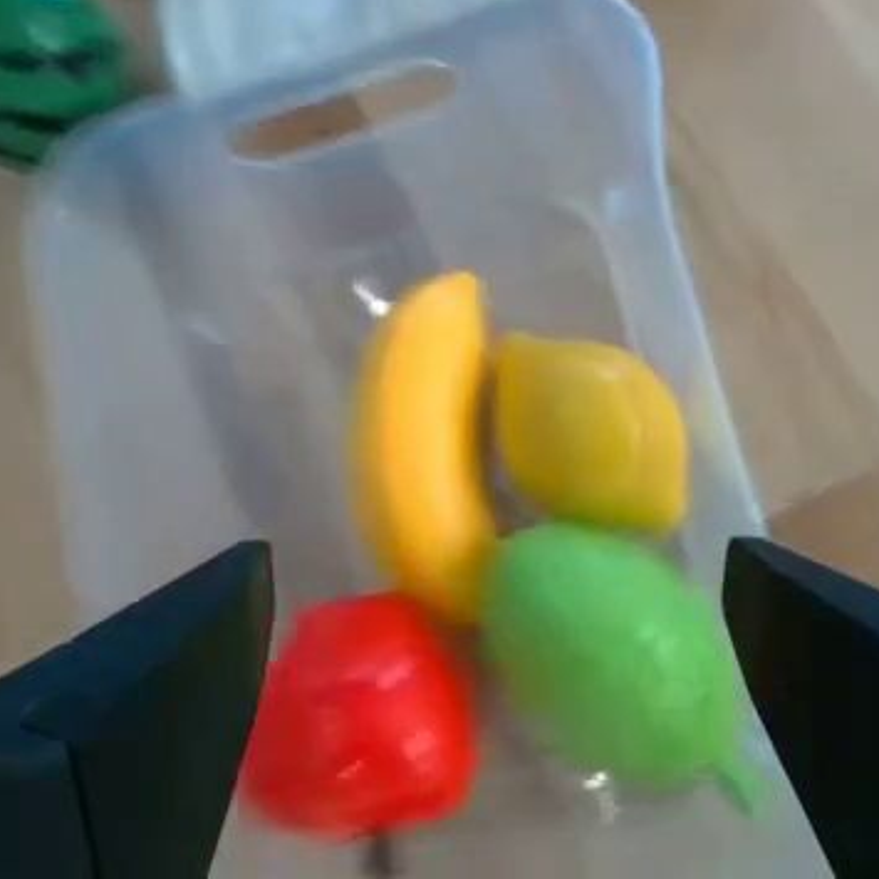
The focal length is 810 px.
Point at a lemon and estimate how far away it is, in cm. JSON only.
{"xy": [588, 432], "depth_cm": 18.5}
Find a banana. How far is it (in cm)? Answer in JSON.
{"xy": [422, 444], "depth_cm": 19.3}
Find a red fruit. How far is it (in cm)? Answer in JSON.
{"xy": [362, 721], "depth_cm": 17.9}
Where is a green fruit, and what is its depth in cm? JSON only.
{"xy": [597, 637], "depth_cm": 17.1}
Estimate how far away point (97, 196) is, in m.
0.266
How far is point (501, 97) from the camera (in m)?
0.247
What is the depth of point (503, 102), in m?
0.247
